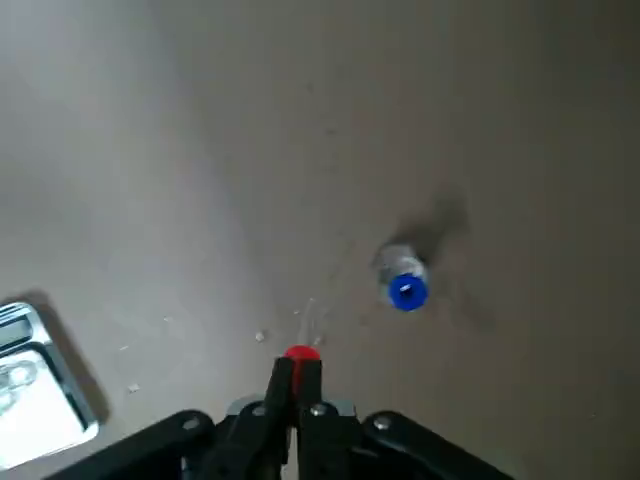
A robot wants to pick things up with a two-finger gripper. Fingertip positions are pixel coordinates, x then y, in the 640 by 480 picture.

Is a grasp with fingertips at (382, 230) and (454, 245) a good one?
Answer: No

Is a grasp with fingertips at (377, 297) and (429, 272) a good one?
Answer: Yes

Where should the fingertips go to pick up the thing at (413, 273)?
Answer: [[373, 295], [428, 263]]

